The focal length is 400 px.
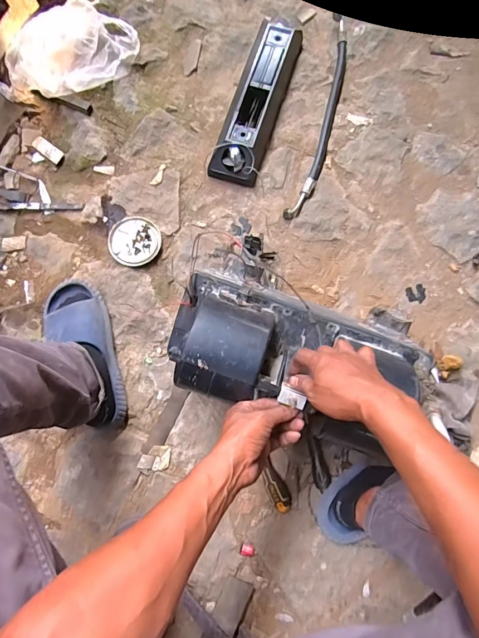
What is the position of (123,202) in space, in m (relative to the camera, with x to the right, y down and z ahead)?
(-0.243, -0.243, 0.837)

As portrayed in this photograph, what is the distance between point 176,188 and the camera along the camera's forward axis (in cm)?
84.3

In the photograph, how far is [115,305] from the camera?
2.556ft

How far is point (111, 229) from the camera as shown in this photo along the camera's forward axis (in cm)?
82.3

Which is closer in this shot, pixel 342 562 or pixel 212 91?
pixel 342 562

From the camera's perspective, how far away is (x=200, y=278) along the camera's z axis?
0.621m

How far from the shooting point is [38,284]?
32.07 inches

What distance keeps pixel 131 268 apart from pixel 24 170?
337 mm

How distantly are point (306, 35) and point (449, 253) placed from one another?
0.593 metres

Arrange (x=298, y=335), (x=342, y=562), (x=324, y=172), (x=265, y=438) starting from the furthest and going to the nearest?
(x=324, y=172) > (x=342, y=562) > (x=298, y=335) > (x=265, y=438)

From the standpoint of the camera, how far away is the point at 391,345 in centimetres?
60.7

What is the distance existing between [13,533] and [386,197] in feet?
2.766

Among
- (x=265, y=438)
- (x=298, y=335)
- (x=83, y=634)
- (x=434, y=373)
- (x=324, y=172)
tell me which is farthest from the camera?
(x=324, y=172)

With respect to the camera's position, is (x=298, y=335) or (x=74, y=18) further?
(x=74, y=18)

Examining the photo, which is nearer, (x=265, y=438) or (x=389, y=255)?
(x=265, y=438)

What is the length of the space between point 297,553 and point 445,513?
1.574 feet

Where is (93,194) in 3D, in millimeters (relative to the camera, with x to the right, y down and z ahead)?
(-310, -265, 850)

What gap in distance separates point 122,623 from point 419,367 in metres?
0.500

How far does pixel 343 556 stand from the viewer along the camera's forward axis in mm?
702

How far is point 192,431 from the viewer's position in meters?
0.748

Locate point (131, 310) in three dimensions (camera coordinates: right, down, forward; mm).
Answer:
(-211, -17, 778)

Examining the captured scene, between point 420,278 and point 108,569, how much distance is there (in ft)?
2.445

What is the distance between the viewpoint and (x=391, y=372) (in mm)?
521
